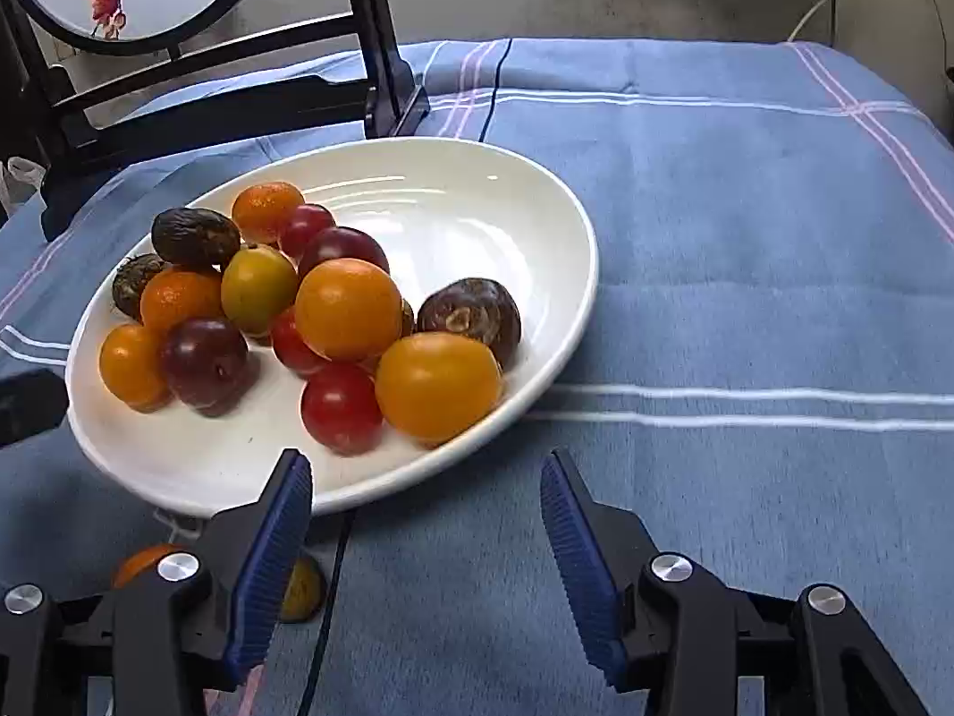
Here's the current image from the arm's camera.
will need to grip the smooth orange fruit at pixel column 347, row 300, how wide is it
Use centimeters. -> Roughly 3.8 centimeters.
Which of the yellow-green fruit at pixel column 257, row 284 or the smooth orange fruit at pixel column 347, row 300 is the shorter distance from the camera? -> The smooth orange fruit is in front.
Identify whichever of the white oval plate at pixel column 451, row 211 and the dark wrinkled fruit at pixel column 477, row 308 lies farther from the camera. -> It's the white oval plate.
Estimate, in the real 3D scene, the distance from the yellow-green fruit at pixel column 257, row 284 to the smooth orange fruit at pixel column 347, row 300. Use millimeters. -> Looks like 66 millimeters.
